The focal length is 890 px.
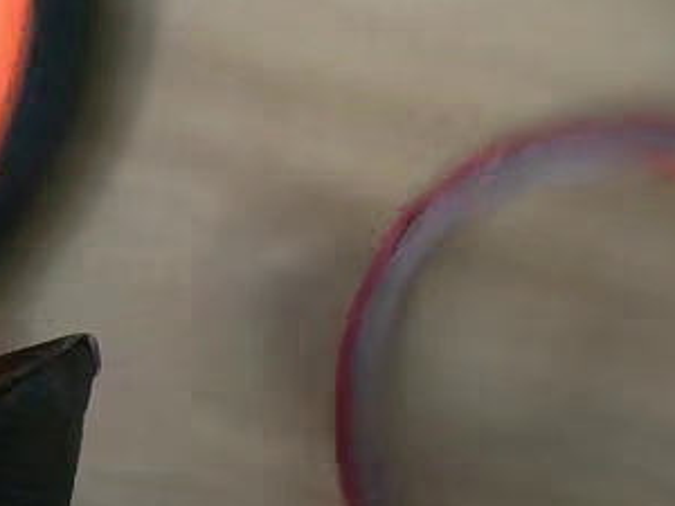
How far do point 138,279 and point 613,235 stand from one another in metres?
0.07

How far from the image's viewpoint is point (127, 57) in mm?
140

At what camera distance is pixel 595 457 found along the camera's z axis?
0.444 feet

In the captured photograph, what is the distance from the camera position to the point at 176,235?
0.448 feet

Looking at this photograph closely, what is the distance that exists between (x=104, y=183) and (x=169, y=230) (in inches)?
0.49

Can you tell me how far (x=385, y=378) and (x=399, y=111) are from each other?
4.2 centimetres

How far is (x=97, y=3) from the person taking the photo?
14.1cm

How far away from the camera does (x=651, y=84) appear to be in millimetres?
144

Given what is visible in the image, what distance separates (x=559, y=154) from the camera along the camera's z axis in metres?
0.14

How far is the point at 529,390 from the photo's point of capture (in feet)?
0.45

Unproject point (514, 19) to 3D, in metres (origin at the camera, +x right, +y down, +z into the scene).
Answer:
(0.028, -0.038, 0.144)

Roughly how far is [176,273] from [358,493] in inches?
1.71

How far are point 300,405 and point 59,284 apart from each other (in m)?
0.04

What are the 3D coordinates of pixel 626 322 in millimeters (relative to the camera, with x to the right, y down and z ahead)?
(45, 11, 139)

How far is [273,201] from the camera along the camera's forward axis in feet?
0.45

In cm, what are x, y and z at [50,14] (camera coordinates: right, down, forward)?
(-4.2, -3.5, 13.0)

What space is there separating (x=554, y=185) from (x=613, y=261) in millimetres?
15

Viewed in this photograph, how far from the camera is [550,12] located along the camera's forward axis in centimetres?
14.5
